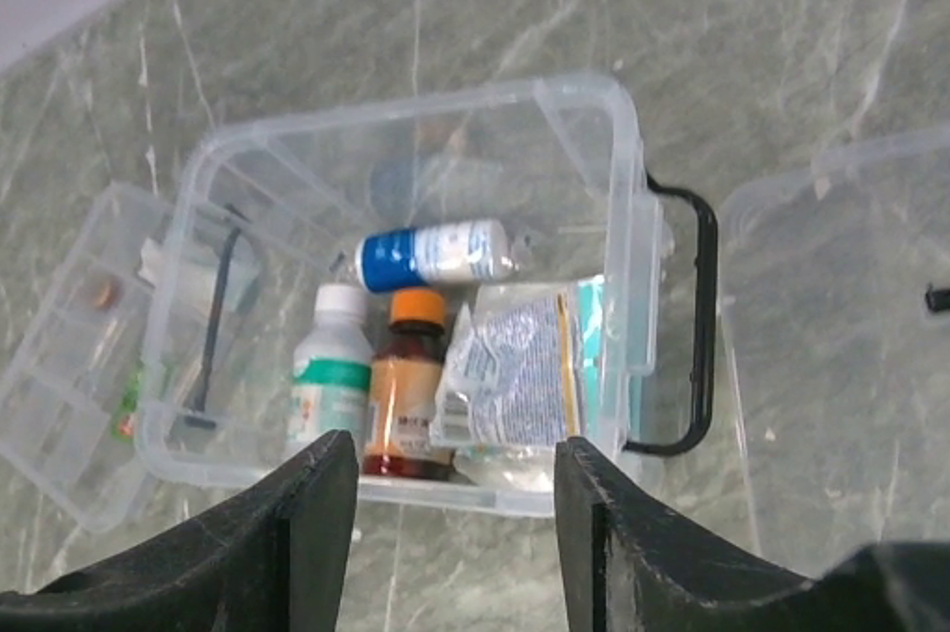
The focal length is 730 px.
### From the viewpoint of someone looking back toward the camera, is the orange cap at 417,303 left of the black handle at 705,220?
no

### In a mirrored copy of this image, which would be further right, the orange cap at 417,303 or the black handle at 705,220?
the orange cap

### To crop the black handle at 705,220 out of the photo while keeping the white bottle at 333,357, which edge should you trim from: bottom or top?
top

